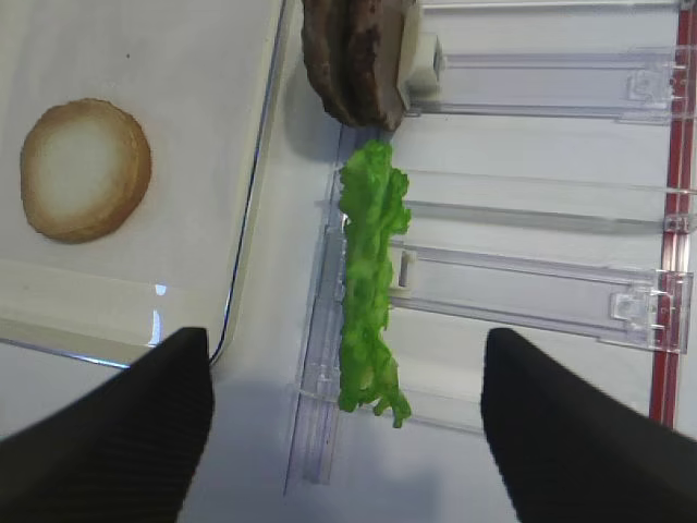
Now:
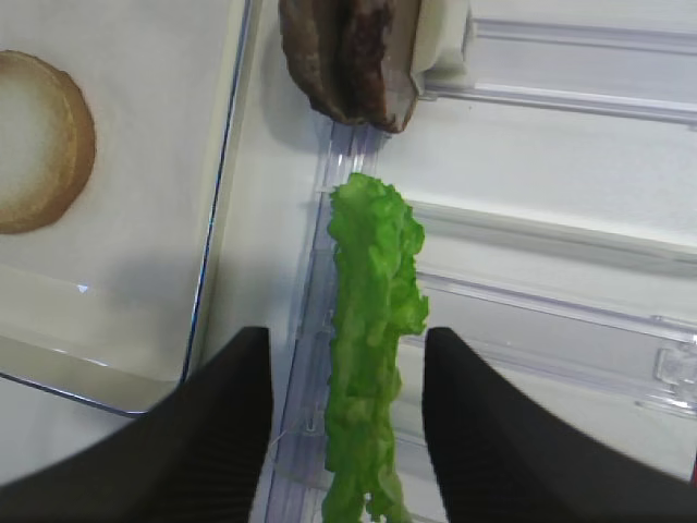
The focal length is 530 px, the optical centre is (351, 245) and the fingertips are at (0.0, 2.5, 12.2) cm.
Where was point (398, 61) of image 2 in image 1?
[387, 76]
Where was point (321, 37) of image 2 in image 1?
[331, 51]
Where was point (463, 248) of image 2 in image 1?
[448, 226]
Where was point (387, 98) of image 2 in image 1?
[379, 96]
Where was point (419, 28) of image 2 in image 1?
[401, 52]
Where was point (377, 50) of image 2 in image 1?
[370, 57]
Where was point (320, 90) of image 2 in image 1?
[330, 91]
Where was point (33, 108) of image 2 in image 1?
[104, 139]
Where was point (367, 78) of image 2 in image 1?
[363, 77]
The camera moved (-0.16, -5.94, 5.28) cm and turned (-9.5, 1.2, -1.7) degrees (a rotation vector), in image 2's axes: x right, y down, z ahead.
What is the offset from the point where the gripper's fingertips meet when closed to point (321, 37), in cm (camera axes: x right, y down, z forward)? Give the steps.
In image 1: (331, 51)
Lens distortion: small
Without the rotation = (331, 51) rotated by (9.5, -1.2, 1.7) degrees = (325, -57)
Shift in y = -57 - 37 = -94 px
Pixels from centre = -57 - 245 = -302 px
Depth = (focal length * move down - pixels from centre * move ahead) / shift = (530 * (-5.94) - (-302) * 5.28) / (-94) = (-3148.2 - (-1594.56)) / (-94) = -1553.64 / (-94) = 16.5 cm
Right of the camera = (x - centre x) * depth / focal length = (321 - 351) * 16.5 / 530 = -0.9 cm
Down from the camera = (y - centre y) * depth / focal length = (37 - 245) * 16.5 / 530 = -6.5 cm
Offset = (right, down, depth) - fingertips = (-0.9, -6.5, 16.5) - (0.0, 2.5, 12.2) = (-0.9, -9.0, 4.3) cm
Would the fingertips close on that exact spot? no
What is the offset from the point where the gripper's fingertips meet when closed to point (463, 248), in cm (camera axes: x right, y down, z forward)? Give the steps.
In image 1: (448, 226)
Lens distortion: small
Without the rotation = (448, 226) rotated by (9.5, -1.2, 1.7) degrees = (440, 140)
Shift in y = 140 - 248 = -108 px
Pixels from centre = 140 - 245 = -105 px
Depth = (focal length * move down - pixels from centre * move ahead) / shift = (530 * (-5.94) - (-105) * 5.28) / (-108) = (-3148.2 - (-554.4)) / (-108) = -2593.8 / (-108) = 24.0 cm
Right of the camera = (x - centre x) * depth / focal length = (463 - 351) * 24.0 / 530 = 5.1 cm
Down from the camera = (y - centre y) * depth / focal length = (248 - 245) * 24.0 / 530 = 0.1 cm
Offset = (right, down, depth) - fingertips = (5.1, 0.1, 24.0) - (0.0, 2.5, 12.2) = (5.1, -2.4, 11.8) cm
Would the fingertips close on that exact spot? no
